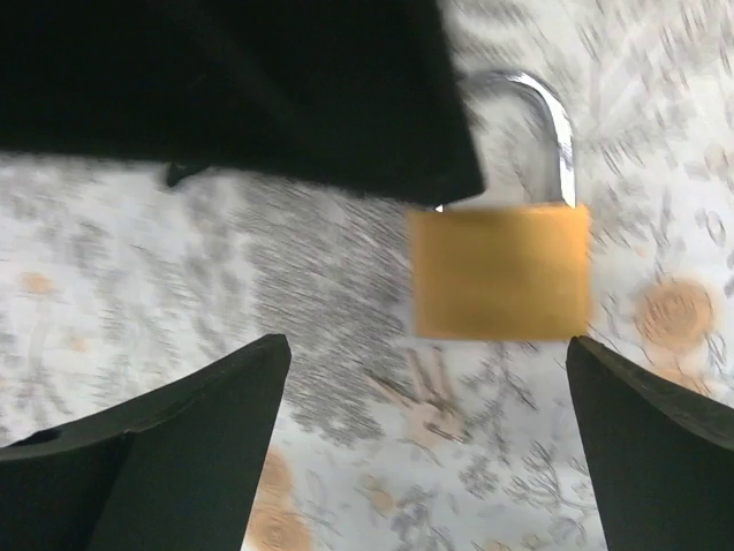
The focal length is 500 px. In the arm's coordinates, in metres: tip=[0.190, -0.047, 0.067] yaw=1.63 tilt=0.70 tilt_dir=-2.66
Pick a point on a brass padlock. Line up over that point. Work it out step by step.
Brass padlock: pixel (500, 271)
Where the gripper would land: (467, 304)
Gap right in the image ≈ 0.013 m
Gap up in the image ≈ 0.014 m
Image right, in the arm's axes = (cos(yaw), sin(yaw)) = (cos(1.63), sin(1.63)) = (-0.059, 0.998)
Image up, in the arm's axes = (-sin(yaw), cos(yaw)) = (-0.998, -0.059)
Move = gap right × image right + gap up × image up = 0.013 × (-0.059, 0.998) + 0.014 × (-0.998, -0.059) = (-0.015, 0.012) m
Goal = tip + move = (0.190, -0.047) + (-0.015, 0.012) = (0.175, -0.035) m
Length of the move = √((-0.015)² + 0.012²) = 0.019 m
Already lined up (within 0.02 m)? 0.019 < 0.02, so yes
